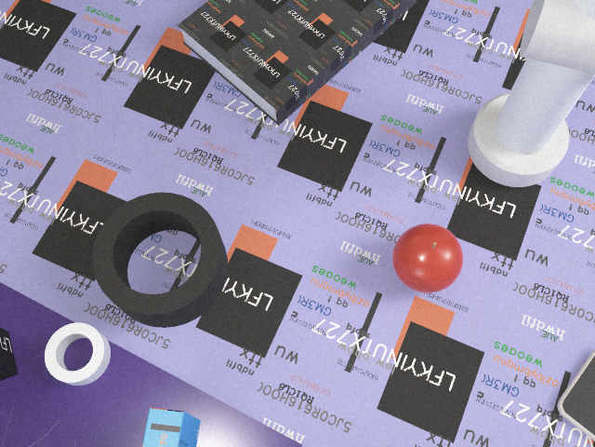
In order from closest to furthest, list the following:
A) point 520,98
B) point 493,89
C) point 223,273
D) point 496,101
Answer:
1. point 520,98
2. point 223,273
3. point 496,101
4. point 493,89

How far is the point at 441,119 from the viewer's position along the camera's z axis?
657 millimetres

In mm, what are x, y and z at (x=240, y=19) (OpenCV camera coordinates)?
(-59, -209, 672)

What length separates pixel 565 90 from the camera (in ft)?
1.654

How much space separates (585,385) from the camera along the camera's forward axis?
551mm

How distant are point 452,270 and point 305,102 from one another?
0.235m

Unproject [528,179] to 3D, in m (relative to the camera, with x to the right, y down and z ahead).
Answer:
(0.215, -0.041, 0.608)

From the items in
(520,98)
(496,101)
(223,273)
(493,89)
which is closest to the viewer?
(520,98)

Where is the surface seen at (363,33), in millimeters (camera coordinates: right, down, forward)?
(66, -192, 662)

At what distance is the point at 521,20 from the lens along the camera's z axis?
699 mm

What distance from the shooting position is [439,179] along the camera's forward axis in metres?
0.633

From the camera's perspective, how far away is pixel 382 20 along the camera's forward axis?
676 mm

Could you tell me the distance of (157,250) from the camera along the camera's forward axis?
613mm

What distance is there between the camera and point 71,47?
0.701 meters

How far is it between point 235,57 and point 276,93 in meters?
0.060

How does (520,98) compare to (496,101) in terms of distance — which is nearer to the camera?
(520,98)

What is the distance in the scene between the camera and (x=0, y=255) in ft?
2.018

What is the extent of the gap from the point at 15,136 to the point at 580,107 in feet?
1.873

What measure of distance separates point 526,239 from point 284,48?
0.981ft

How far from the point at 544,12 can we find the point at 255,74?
292 mm

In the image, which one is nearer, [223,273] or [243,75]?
[223,273]

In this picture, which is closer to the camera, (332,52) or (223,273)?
(223,273)

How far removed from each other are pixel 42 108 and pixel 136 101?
0.097 meters
